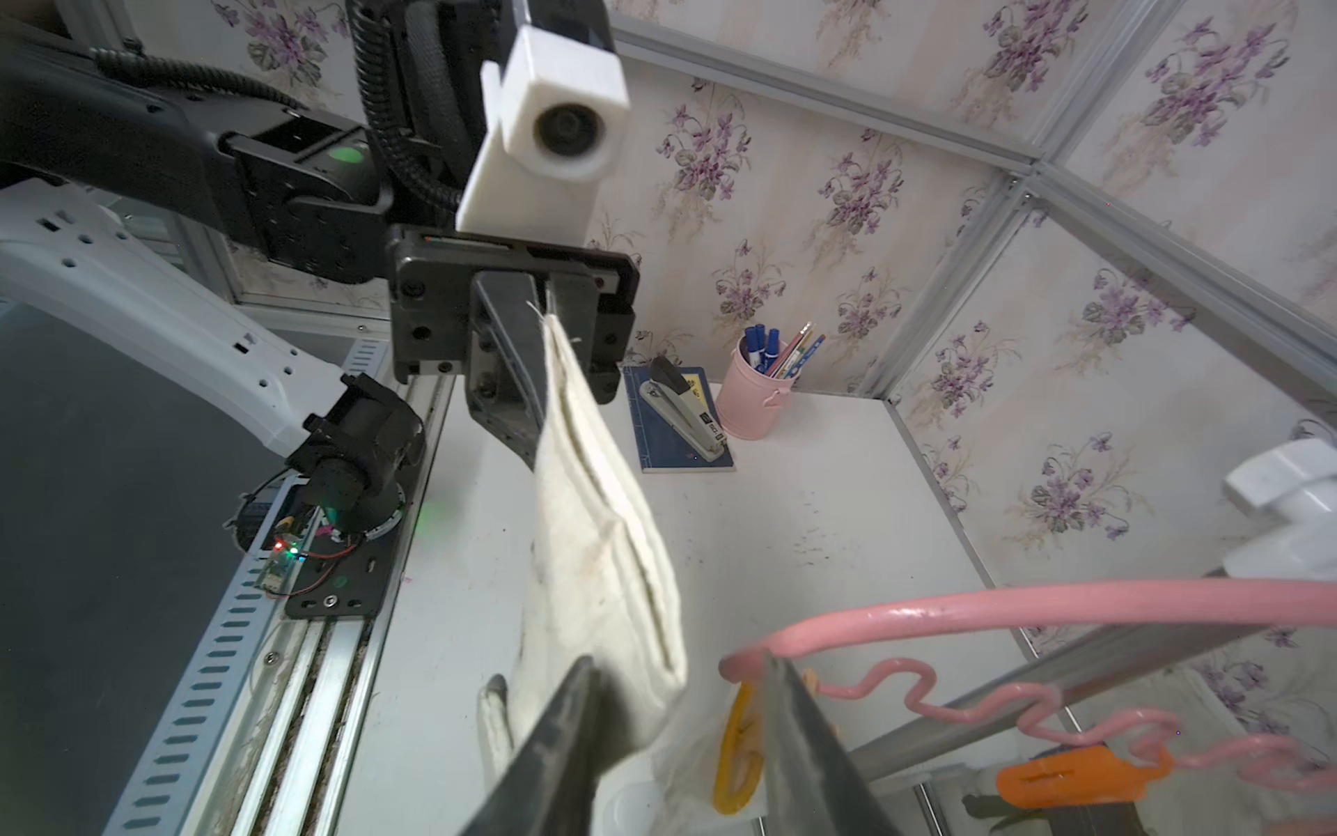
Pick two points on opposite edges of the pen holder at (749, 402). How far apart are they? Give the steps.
True size ≈ 8.5 cm
Opposite edges: (724, 380), (778, 414)
Size in the image = √((778 − 724)² + (414 − 380)²) = 64 px
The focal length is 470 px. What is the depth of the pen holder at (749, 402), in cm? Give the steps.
Distance from the camera = focal length × true size ÷ size in the image = 470 × 8.5 ÷ 64 = 62.4 cm
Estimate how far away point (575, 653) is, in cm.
9.2
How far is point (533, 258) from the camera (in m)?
0.190
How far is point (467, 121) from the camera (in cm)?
19.5
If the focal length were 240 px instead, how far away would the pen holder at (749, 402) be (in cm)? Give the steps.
Distance from the camera = focal length × true size ÷ size in the image = 240 × 8.5 ÷ 64 = 31.9 cm
